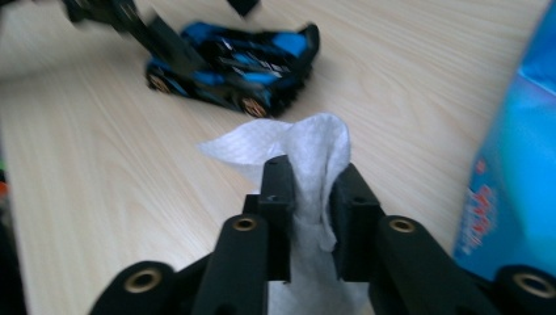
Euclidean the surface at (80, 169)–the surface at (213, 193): 109 millimetres
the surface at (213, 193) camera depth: 174 millimetres
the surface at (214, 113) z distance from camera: 212 millimetres
